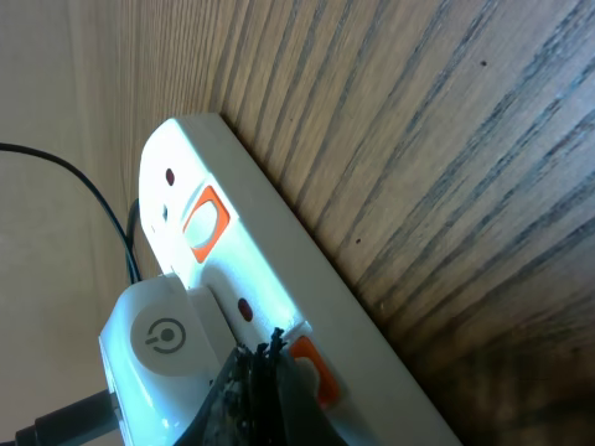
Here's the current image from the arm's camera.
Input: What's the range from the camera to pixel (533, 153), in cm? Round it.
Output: Roughly 7 cm
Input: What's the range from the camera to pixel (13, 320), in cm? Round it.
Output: Roughly 61 cm
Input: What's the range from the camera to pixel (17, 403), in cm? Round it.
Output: Roughly 85 cm
